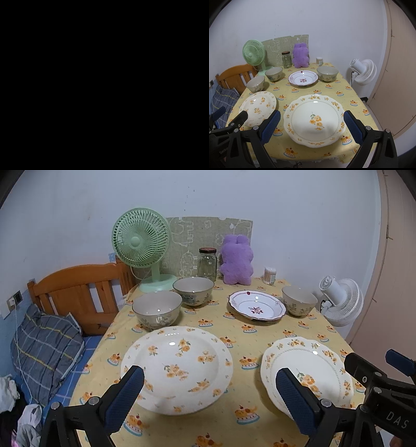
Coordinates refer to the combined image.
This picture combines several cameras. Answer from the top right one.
Which sits in front relative to the camera, the plain white wall at 325,26 or the yellow tablecloth at 312,89? Reply in plain English.
=> It's the yellow tablecloth.
Which sits in front relative to the camera, pixel 281,43 or pixel 293,146? Reply in plain English.
=> It's pixel 293,146.
Which sits in front relative to the camera, the white standing fan at 364,72 or pixel 273,25? Reply in plain English.
=> It's pixel 273,25.
Which sits in front relative to the camera, pixel 367,104 or pixel 358,126? Reply in plain English.
=> It's pixel 358,126.
